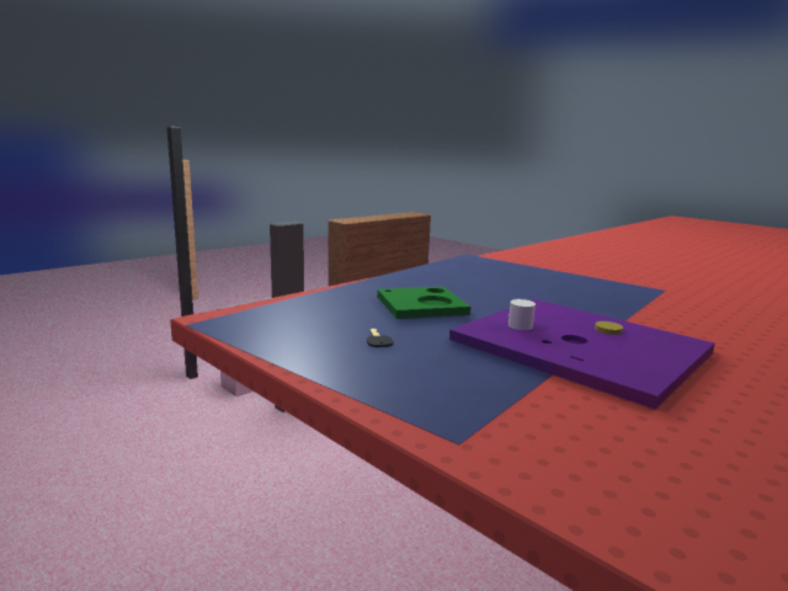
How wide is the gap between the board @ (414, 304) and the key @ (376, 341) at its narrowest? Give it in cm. 5.2
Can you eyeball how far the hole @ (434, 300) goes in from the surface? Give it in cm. 0.7
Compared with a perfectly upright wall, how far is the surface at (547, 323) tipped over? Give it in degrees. 90
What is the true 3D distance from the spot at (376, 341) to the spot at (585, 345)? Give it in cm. 21.8
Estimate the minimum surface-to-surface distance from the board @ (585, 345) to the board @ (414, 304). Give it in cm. 3.6
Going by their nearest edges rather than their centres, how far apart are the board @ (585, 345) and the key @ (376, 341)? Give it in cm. 6.5
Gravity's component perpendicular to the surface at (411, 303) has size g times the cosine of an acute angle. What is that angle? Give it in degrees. 2
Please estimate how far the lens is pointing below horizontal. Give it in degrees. 16
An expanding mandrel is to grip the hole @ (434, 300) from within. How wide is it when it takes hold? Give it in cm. 4.6
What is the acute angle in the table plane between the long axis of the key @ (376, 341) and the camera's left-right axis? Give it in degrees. 76
